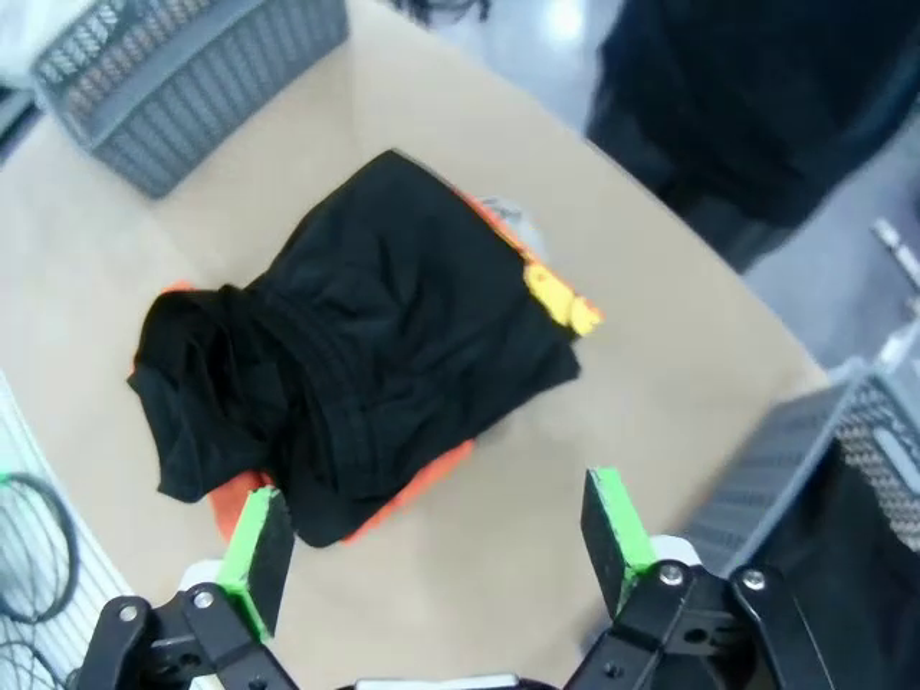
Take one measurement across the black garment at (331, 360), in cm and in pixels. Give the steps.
Real size ≈ 16.8 cm
Edges: (270, 268), (410, 479)
Apparent size = sqrt((410 - 270)^2 + (479 - 268)^2) = 253 px
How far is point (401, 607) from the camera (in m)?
0.381
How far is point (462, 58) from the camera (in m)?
0.470
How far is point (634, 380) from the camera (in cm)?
41.0
